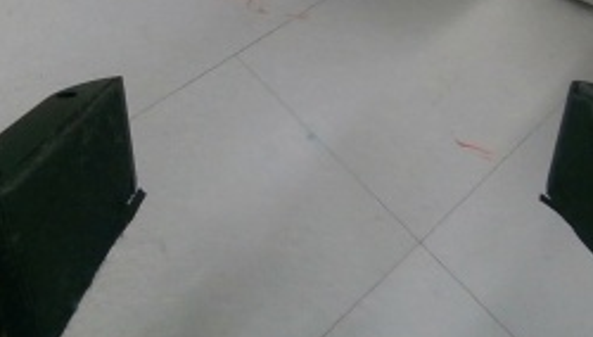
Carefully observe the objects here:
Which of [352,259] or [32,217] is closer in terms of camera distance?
[32,217]

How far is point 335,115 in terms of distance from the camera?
17.9cm

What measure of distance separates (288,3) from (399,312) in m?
0.12

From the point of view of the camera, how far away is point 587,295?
0.16 metres

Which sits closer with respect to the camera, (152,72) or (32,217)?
(32,217)

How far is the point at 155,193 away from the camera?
0.16m

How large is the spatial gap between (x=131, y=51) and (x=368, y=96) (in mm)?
86

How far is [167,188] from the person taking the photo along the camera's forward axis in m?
0.16

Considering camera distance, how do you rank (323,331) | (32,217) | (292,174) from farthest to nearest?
(292,174)
(323,331)
(32,217)

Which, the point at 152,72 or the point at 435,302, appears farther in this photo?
the point at 152,72

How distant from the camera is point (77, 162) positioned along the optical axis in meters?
0.08

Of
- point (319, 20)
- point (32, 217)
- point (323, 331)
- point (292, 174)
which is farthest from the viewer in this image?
point (319, 20)

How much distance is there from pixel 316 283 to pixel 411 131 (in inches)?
2.52

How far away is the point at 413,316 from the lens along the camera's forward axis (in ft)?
0.49

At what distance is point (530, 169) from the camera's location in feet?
0.58

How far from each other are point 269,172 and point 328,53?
55mm

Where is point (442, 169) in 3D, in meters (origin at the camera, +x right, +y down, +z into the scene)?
(0.050, 0.000, 0.174)

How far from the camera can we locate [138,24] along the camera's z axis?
18.8 centimetres

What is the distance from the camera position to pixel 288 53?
0.622 feet

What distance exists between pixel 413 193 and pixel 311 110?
0.04 metres

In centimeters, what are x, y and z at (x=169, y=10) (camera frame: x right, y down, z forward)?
(-4.7, -5.9, 19.2)

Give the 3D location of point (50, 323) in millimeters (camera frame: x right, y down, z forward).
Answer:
(-35, 22, 75)

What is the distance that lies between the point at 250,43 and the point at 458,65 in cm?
8.0
